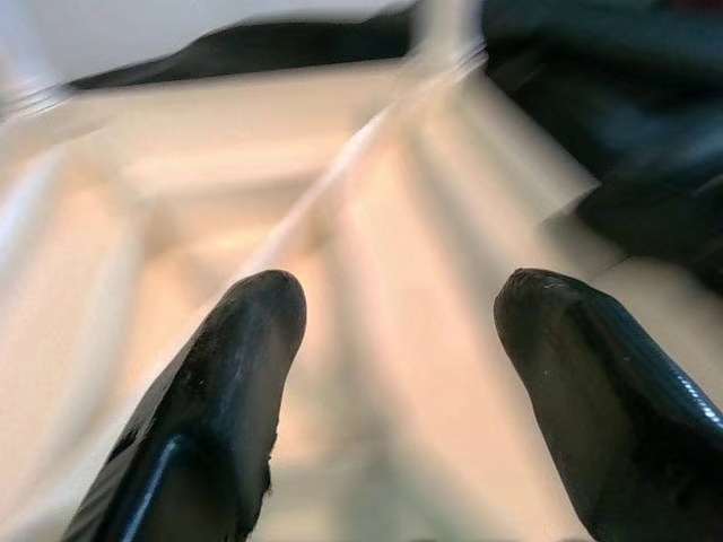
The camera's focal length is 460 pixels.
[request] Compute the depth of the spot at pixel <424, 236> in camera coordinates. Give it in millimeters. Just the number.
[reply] 216
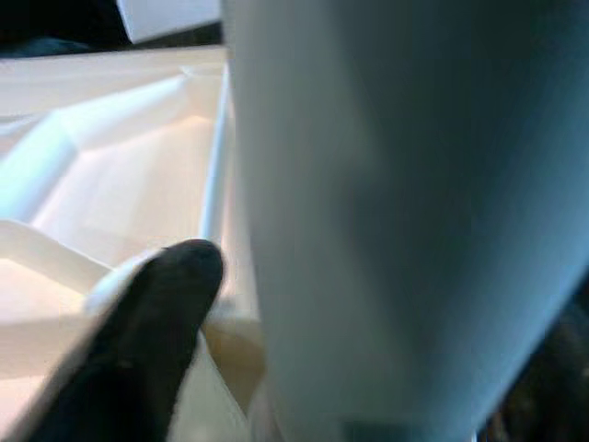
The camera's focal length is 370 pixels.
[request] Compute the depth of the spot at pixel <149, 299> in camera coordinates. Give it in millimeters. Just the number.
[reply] 70
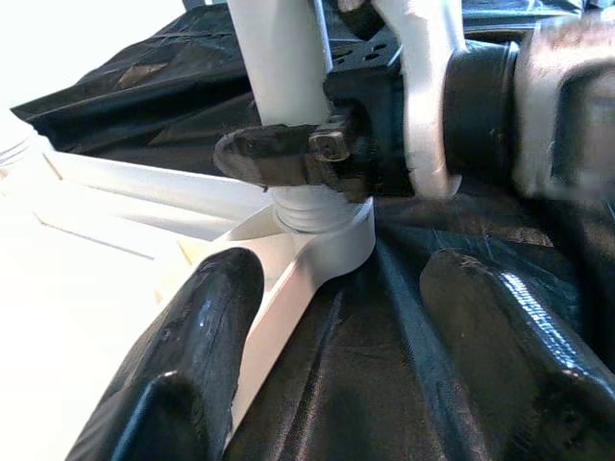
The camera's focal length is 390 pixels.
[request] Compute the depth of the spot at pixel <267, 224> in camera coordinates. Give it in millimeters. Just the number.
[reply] 204
